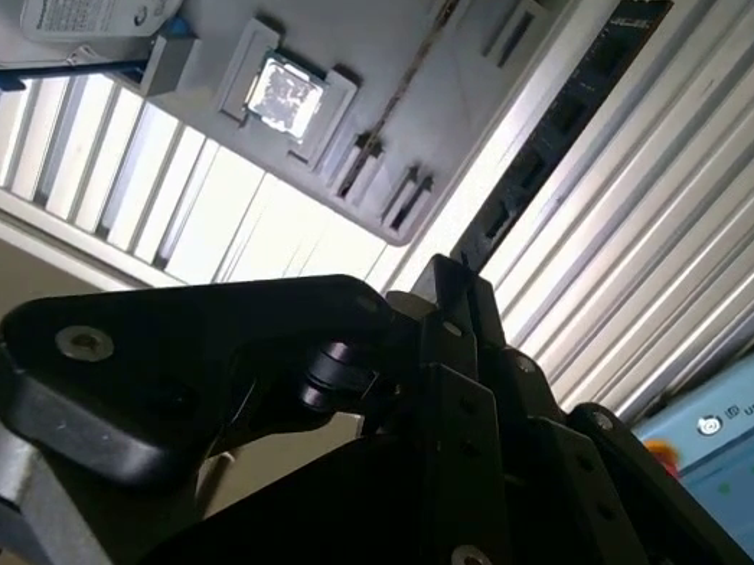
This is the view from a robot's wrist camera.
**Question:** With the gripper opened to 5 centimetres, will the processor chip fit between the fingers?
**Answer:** yes

